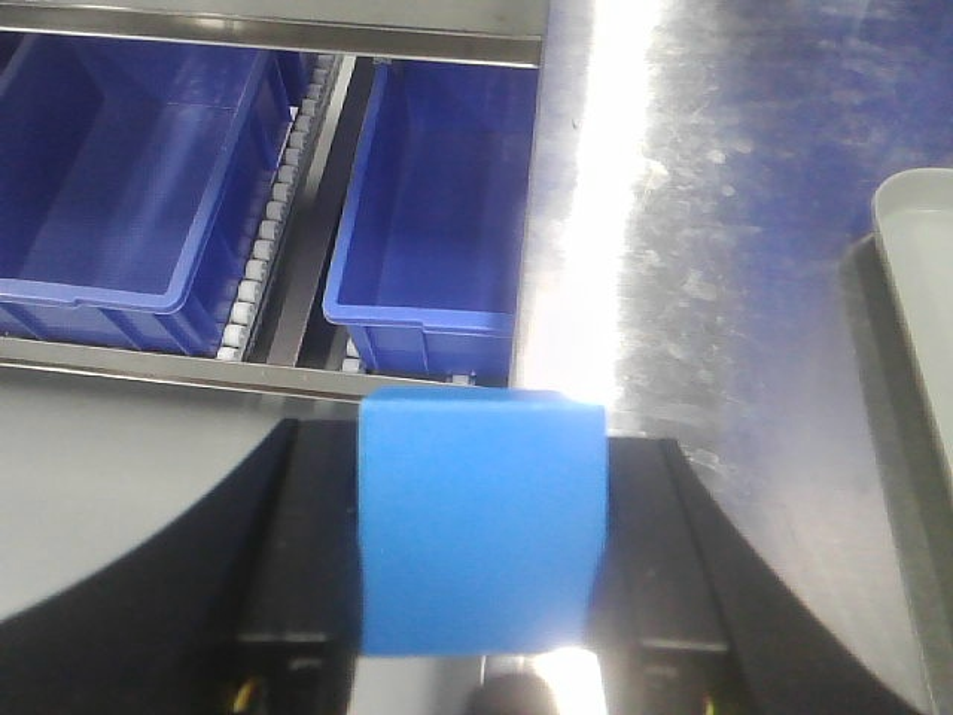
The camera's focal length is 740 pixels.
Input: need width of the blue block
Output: About 3.2cm, judging by the image.
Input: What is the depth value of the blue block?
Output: Estimated at 9.6cm.
